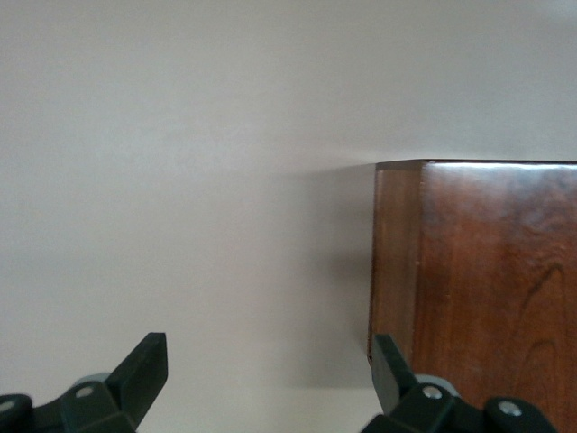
If I'm looking through this camera, how far away is pixel [1, 245]?
(A) 11 in
(B) 24 in
-> B
If I'm looking through this camera, how far away is pixel [489, 192]?
(A) 3 in
(B) 9 in
(C) 5 in
(D) 15 in
-> D
If I'm looking through this camera, how far away is pixel [201, 196]?
(A) 23 in
(B) 16 in
-> A
If I'm looking through this camera, how far away is pixel [363, 84]?
(A) 22 in
(B) 44 in
(C) 11 in
-> A
If I'm looking through this camera, how far away is pixel [17, 148]?
(A) 10 in
(B) 49 in
(C) 23 in
-> C
